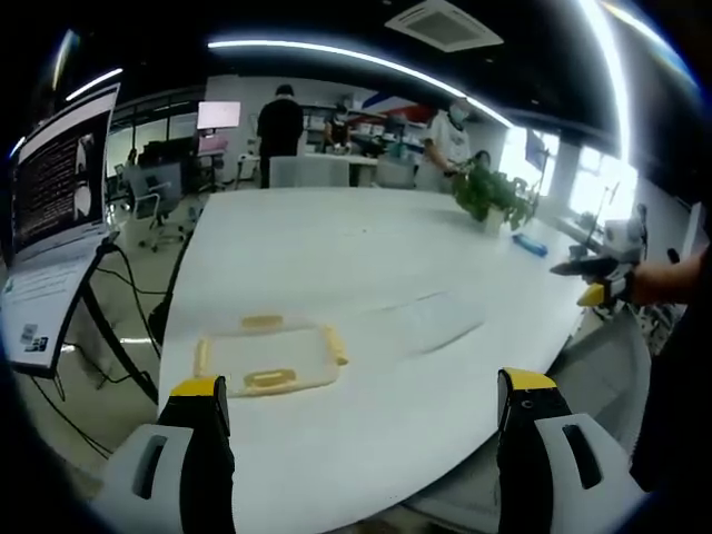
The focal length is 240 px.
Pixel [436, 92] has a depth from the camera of 4.24 metres.
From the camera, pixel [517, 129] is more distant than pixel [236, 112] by 1.85 metres.
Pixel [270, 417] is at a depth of 0.21 metres.
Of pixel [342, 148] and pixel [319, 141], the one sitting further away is pixel [319, 141].
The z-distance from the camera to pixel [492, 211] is 0.84 metres.
